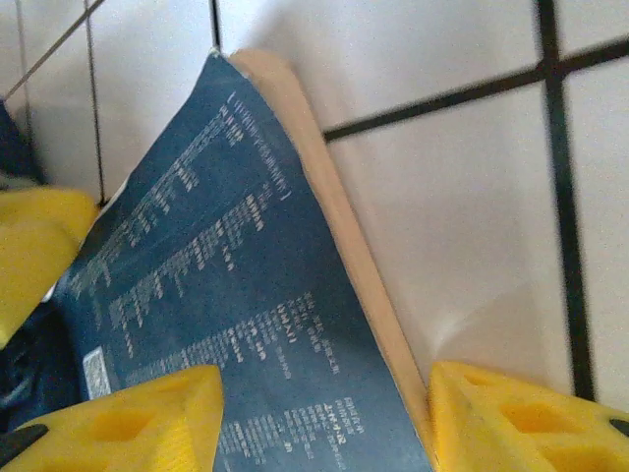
[request] Does the camera see pixel (x=533, y=193) at a greater distance than pixel (x=232, y=50)? Answer in JSON.
[reply] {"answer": false}
[request] What distance is pixel (x=173, y=44) from the camera at in centimetres? Roughly is fine. Answer in JSON.
[reply] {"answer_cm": 15}
[request] depth from camera for pixel (x=121, y=157)
(Unit: centimetres) Roughly is fine. Answer in JSON.
[reply] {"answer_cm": 19}
[request] How far away does pixel (x=363, y=414) sit from the point where this was shot in centimetres? Roughly is fine. Answer in JSON.
[reply] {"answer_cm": 10}
[request] What's nearer the camera in this picture, pixel (x=215, y=338) or pixel (x=566, y=79)? Answer in JSON.
[reply] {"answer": "pixel (x=566, y=79)"}
[request] Please determine how far apart pixel (x=363, y=414) and pixel (x=121, y=157) are. (Unit: centimetres) Roughly is fine. Answer in JSON.
[reply] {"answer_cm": 16}
